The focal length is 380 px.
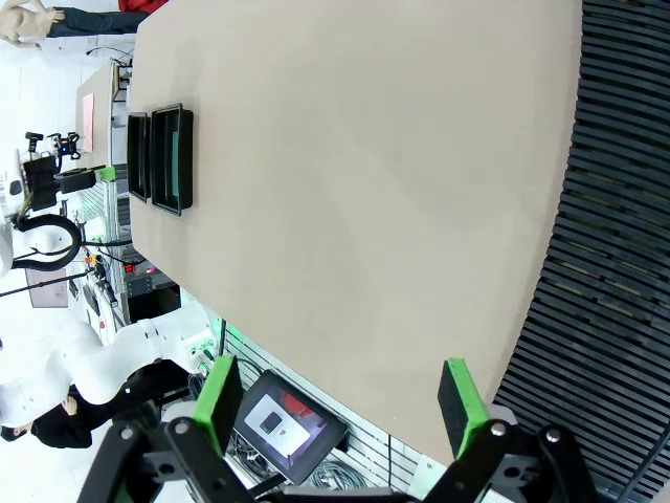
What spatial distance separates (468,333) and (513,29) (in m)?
0.254

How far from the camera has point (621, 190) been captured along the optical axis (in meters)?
0.183

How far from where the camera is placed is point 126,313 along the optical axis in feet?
6.855

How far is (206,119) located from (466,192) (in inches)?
16.93

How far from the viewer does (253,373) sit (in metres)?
0.854

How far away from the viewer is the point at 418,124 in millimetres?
302

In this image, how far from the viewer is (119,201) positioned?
166.3cm

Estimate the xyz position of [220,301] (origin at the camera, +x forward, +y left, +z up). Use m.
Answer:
(0.604, 0.189, -0.065)

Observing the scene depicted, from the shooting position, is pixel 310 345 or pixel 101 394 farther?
pixel 101 394

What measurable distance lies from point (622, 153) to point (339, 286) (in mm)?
302

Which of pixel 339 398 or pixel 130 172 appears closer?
pixel 339 398

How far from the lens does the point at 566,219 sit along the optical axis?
0.704 ft

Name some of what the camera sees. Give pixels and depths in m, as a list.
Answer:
- long black slotted rack (618, 262): 0.193 m

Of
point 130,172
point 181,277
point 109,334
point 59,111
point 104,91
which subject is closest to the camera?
point 181,277

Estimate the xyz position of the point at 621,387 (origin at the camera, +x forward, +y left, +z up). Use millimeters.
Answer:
(197, -203, -88)

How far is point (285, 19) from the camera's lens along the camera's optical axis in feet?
1.251

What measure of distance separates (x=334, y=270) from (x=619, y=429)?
317mm

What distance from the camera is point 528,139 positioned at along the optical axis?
0.241 m
